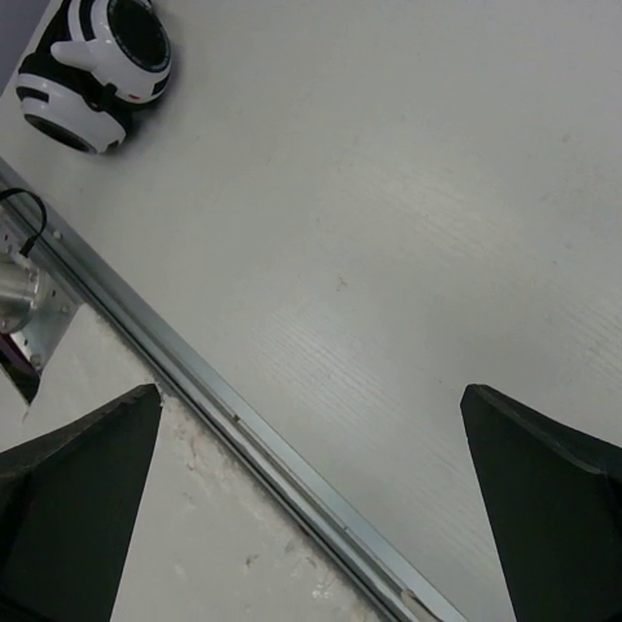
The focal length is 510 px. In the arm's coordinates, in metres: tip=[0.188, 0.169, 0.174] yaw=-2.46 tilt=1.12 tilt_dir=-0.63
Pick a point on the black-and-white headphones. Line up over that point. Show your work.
Black-and-white headphones: at (100, 65)
Going straight down, the gripper lands at: (459, 409)
Error right in the picture ~ -0.255 m
Error up in the picture ~ 0.284 m
Picture right, in the arm's axes = (cos(yaw), sin(yaw)) = (cos(-2.46), sin(-2.46)) = (-0.777, -0.630)
Picture up, in the arm's axes = (-sin(yaw), cos(yaw)) = (0.630, -0.777)
Move = error right * picture right + error up * picture up = -0.255 * (-0.777, -0.630) + 0.284 * (0.630, -0.777) = (0.377, -0.060) m
New position = tip + move = (0.188, 0.169) + (0.377, -0.060) = (0.565, 0.109) m
Distance to move = sqrt(0.377**2 + (-0.060)**2) = 0.382 m
Lined up before moving (within 0.02 m)? 0.382 >= 0.02, so no
